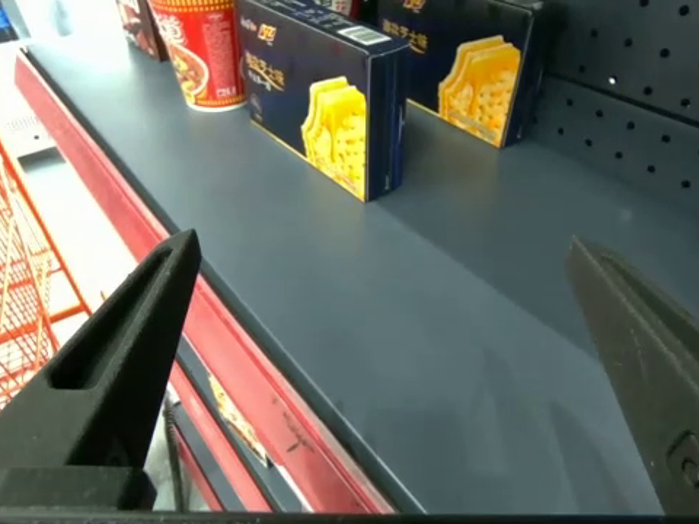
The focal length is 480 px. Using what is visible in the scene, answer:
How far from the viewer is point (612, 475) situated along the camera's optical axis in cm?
22.7

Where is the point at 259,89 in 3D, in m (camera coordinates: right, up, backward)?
(-0.079, 0.152, -0.418)

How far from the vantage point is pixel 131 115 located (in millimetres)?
459

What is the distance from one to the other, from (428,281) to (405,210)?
72mm

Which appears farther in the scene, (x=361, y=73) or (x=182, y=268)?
(x=361, y=73)

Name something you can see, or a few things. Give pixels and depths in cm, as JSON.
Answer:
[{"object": "grey shelf board", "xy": [472, 350], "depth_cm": 27.6}]

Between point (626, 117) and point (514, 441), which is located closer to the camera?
point (514, 441)

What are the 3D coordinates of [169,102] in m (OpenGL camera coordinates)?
(-0.181, 0.160, -0.478)

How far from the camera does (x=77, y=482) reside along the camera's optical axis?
0.203 feet

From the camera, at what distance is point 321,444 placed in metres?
0.239

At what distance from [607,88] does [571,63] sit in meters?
0.036

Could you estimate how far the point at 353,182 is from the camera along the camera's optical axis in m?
0.366

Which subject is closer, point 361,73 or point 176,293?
point 176,293

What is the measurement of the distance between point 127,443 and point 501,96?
1.317ft

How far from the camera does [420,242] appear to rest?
33.6 centimetres

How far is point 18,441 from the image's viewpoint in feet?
0.220

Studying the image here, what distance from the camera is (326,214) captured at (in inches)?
14.07

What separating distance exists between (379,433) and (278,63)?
0.951 feet
